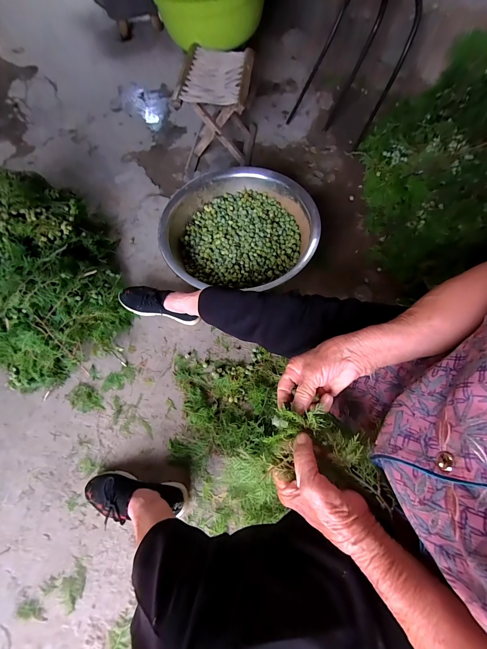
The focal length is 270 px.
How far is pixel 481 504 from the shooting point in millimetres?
200

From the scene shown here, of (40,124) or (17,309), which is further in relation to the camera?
(40,124)

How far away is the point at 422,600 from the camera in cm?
22.2

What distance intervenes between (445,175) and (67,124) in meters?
1.53

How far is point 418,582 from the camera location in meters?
0.23

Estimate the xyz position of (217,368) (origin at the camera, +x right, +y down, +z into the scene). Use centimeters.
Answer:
(-7.3, 12.2, 74.9)

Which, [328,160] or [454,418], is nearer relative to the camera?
[454,418]

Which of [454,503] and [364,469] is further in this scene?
[364,469]

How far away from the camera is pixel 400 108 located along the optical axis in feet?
3.44

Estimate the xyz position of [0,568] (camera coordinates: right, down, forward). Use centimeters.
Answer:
(-52.9, 53.1, 58.4)

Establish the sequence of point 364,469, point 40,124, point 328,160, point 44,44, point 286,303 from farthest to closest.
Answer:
point 44,44 > point 40,124 > point 328,160 > point 286,303 > point 364,469

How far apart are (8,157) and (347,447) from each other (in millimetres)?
1567

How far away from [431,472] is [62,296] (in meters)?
0.83

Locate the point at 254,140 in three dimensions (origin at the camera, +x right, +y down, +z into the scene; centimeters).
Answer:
(4.7, -75.0, 109.6)

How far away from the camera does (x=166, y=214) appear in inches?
30.11

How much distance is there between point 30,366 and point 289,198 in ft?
2.92

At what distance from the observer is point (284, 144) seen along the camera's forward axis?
1.10 metres

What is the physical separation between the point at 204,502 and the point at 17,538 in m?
0.43

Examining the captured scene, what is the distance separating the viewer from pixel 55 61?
139.8 cm

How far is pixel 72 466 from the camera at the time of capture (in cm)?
66.4

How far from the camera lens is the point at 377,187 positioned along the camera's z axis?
3.125ft

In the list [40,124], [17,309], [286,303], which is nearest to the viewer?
[286,303]

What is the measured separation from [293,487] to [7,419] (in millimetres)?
813
